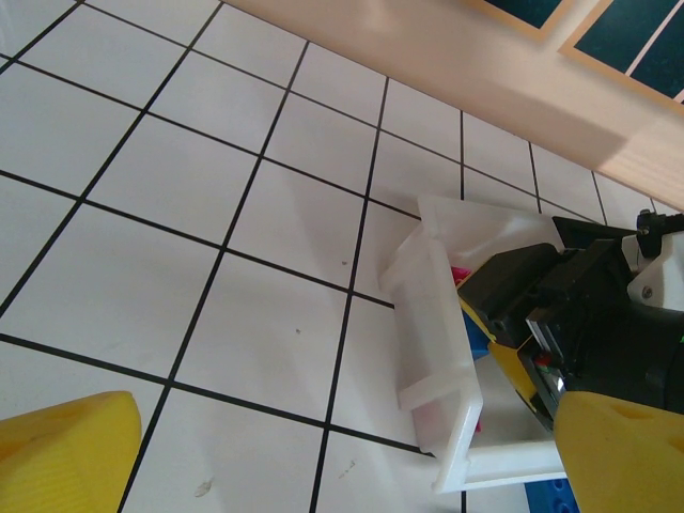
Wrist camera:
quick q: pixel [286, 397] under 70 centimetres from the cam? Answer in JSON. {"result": true}
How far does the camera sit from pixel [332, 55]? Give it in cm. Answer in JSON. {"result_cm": 47.8}
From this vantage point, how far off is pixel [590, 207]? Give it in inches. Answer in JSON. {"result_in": 19.9}
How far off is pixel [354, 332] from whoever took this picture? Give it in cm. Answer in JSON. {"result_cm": 30.7}
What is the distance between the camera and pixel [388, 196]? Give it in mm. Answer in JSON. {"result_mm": 393}
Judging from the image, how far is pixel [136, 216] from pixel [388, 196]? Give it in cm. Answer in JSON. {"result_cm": 21.4}
